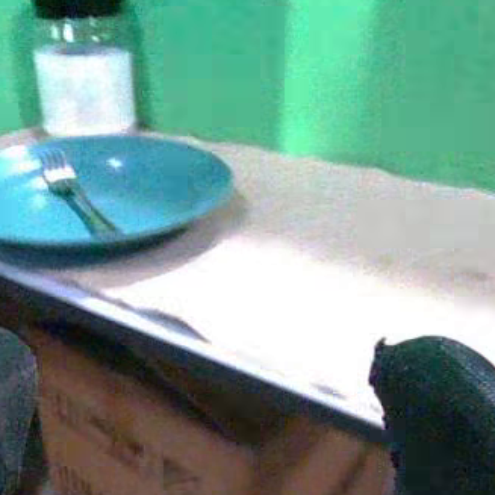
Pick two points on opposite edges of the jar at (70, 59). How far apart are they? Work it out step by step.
Real size ≈ 10.1 cm
Endpoints: (33, 61), (132, 56)
Size in the image = √((132 - 33)² + (61 - 56)²) = 99 px
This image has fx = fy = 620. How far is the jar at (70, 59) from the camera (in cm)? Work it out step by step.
Distance from the camera = focal length · real size / size in the image = 620 · 10.1 / 99 = 63.3 cm
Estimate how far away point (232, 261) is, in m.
0.422
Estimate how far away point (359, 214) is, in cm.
47.5
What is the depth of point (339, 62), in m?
0.531
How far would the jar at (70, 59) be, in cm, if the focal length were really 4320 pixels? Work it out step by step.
Distance from the camera = focal length · real size / size in the image = 4320 · 10.1 / 99 = 440.7 cm
